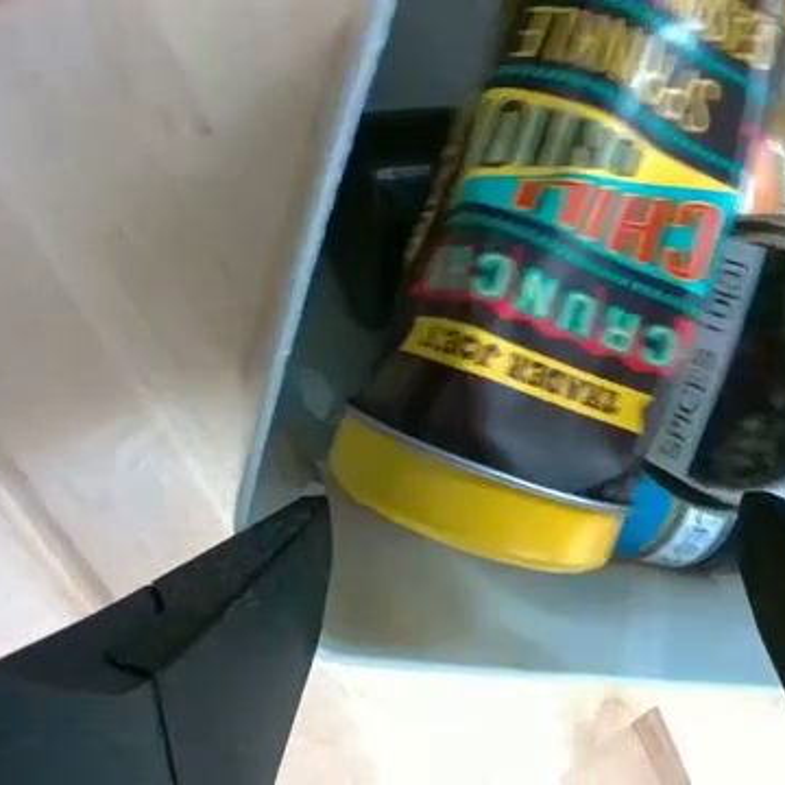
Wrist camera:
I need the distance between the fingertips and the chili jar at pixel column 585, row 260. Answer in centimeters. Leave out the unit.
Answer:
4.1
